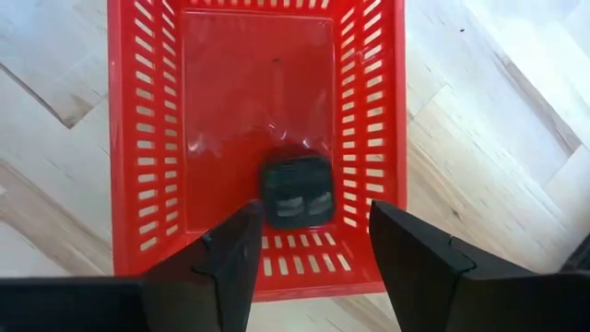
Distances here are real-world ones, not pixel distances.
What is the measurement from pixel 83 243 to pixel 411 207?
19.3 cm

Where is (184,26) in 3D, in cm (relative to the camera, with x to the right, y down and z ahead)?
(-6.1, -7.7, 16.6)

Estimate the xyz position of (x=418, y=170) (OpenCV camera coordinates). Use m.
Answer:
(0.079, 0.004, 0.189)

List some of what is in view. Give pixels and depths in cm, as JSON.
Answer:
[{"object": "red slotted basket", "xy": [147, 138], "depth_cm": 13.6}]

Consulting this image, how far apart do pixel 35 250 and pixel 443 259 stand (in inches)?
7.80

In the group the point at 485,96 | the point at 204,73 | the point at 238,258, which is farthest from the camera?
the point at 485,96

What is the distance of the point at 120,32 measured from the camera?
0.12 m

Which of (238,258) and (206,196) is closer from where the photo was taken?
(238,258)

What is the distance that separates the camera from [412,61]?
0.616 ft

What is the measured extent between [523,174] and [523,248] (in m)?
0.05

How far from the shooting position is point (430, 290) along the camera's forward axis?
7.0 cm

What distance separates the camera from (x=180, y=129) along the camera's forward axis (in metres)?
0.17

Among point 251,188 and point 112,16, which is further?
point 251,188

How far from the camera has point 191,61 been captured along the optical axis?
16.7 cm

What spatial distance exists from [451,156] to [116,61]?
0.19 metres

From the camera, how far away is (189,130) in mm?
168

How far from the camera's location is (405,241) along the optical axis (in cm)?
8.1

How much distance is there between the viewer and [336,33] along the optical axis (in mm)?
177
